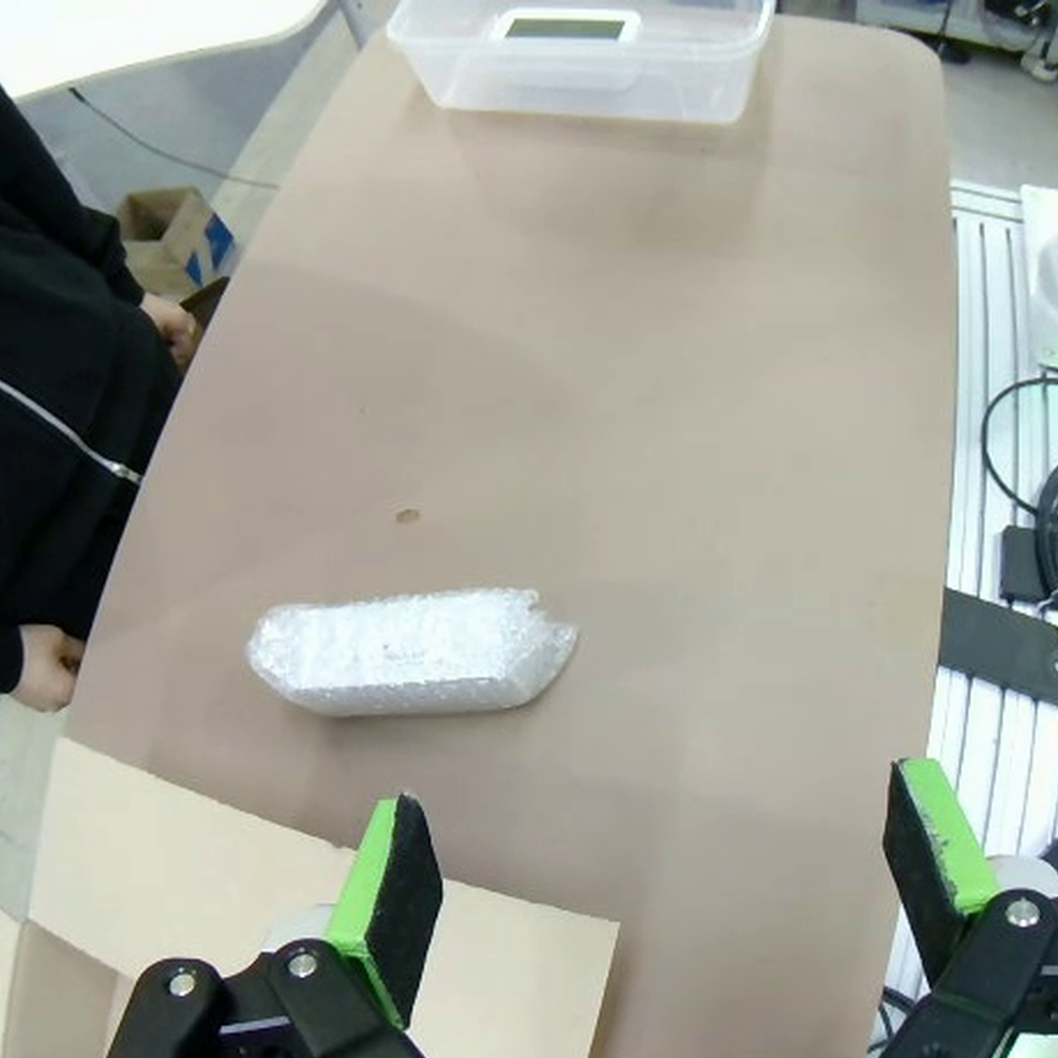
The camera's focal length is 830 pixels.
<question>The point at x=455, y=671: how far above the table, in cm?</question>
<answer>Relative to the table, the height of the point at x=455, y=671 is 7.8 centimetres.</answer>
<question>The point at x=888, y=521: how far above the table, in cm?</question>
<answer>Relative to the table, the height of the point at x=888, y=521 is 0.0 centimetres.</answer>
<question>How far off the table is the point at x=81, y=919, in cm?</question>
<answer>The point at x=81, y=919 is 10.9 centimetres above the table.</answer>
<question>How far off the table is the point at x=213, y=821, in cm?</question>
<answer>Measured up from the table, the point at x=213, y=821 is at 11.7 centimetres.</answer>
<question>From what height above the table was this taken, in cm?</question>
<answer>The lens's height over the table is 49.9 centimetres.</answer>
